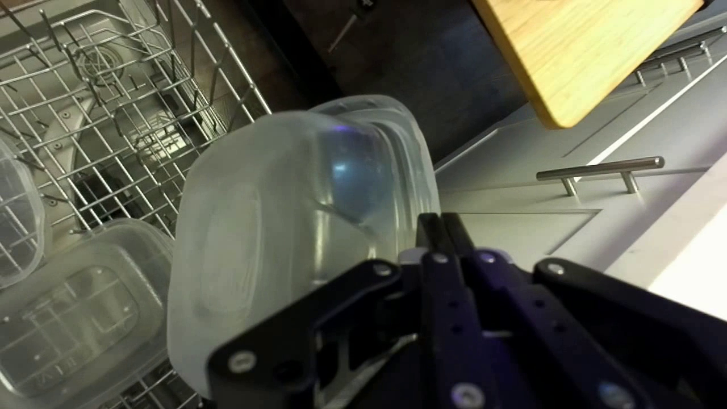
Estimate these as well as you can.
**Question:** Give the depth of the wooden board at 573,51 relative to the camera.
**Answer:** Around 42.9 centimetres

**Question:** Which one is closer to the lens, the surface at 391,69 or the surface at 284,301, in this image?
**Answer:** The surface at 284,301

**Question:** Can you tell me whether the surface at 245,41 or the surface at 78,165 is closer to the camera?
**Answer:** The surface at 78,165

